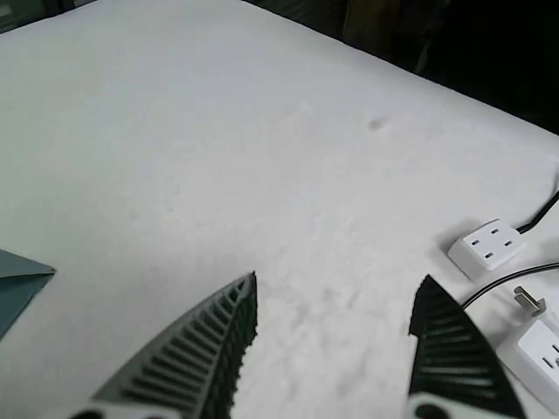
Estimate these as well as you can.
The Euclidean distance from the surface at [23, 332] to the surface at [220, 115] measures 221 mm.
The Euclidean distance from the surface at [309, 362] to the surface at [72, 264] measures 154 mm.
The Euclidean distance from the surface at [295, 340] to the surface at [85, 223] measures 156 mm.
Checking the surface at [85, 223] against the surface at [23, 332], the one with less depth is the surface at [23, 332].
